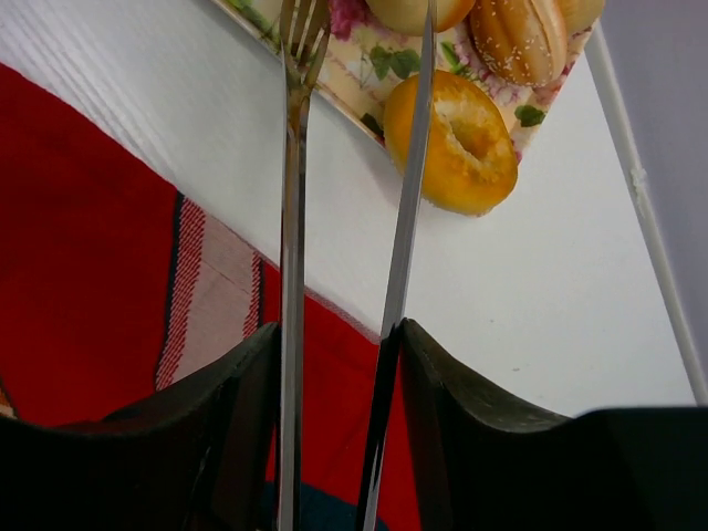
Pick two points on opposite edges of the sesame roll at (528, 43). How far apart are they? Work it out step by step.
Physical size ~ 5.5 cm
Edge pixels: (475, 43), (568, 43)
Size in pixels = 568 - 475 = 93 px
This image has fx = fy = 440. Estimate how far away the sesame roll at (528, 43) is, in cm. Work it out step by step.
Distance = focal length * physical size / size in pixels = 440 * 5.5 / 93 = 26.0 cm
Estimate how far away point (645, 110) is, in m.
0.38
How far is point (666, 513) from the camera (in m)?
0.03
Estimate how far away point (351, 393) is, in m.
0.28
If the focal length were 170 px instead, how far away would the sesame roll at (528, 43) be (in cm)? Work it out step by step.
Distance = focal length * physical size / size in pixels = 170 * 5.5 / 93 = 10.1 cm
